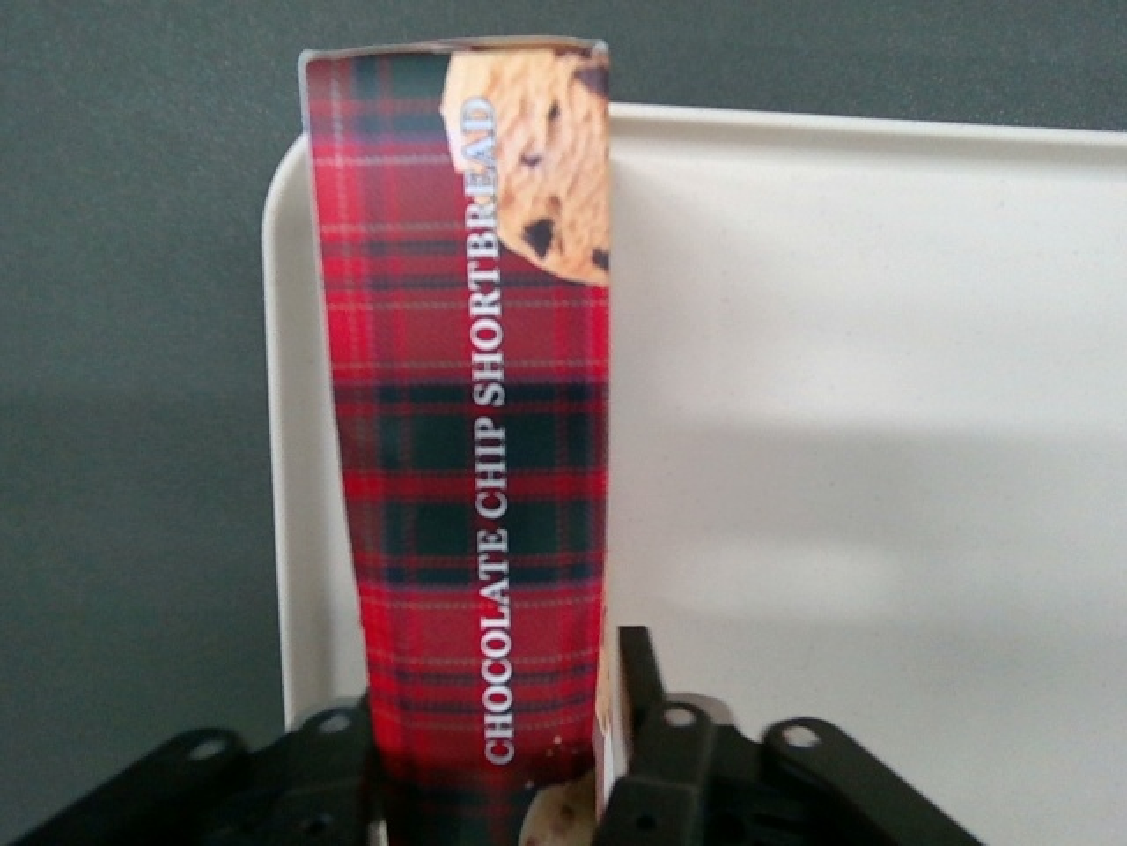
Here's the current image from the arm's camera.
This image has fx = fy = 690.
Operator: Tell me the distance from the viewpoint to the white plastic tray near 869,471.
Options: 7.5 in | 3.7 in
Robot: 7.5 in
